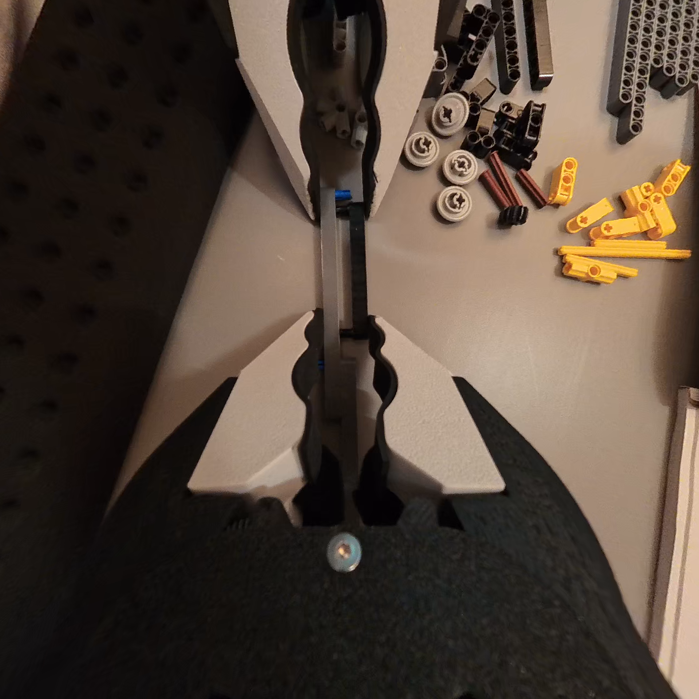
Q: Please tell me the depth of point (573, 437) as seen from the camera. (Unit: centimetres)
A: Approximately 15.5 cm.
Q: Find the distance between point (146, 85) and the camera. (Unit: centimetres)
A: Maybe 13.5 cm.
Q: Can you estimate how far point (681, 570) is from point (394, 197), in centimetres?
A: Best guess: 24.2 cm.
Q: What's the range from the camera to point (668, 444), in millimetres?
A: Maybe 157 mm.
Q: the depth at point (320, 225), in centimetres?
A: The depth is 15.6 cm.
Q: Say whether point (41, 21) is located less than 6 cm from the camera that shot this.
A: nope
